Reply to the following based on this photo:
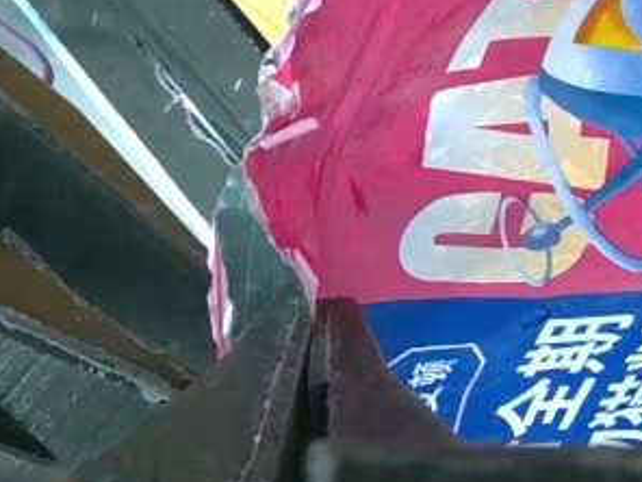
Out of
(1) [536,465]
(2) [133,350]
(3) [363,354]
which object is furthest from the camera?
(2) [133,350]

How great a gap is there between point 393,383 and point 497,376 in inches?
2.23

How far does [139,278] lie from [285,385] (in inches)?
2.85

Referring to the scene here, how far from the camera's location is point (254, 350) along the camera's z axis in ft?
0.384

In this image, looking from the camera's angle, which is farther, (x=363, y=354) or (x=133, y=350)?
(x=133, y=350)

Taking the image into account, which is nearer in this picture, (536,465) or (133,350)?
(536,465)

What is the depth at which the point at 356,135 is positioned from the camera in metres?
0.135

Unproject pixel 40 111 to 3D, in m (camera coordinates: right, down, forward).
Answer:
(-0.050, -0.023, 0.168)

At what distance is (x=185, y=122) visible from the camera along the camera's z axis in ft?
1.827

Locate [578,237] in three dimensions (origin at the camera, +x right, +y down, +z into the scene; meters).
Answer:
(0.043, -0.001, 0.153)

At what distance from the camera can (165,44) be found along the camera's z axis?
0.547 m

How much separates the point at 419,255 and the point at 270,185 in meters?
0.029

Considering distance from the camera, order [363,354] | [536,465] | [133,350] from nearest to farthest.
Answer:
[536,465] → [363,354] → [133,350]

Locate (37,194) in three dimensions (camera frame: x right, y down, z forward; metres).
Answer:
(-0.050, -0.008, 0.167)

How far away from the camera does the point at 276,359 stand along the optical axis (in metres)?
0.113

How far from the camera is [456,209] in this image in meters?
0.145

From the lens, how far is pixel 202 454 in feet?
0.278

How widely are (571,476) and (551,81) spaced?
0.382 feet

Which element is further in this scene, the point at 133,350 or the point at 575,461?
the point at 133,350

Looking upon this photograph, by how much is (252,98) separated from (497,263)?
1.263ft

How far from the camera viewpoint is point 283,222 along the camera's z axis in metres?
0.132

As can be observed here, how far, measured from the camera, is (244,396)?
0.330 ft

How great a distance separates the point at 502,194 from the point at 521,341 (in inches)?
1.03
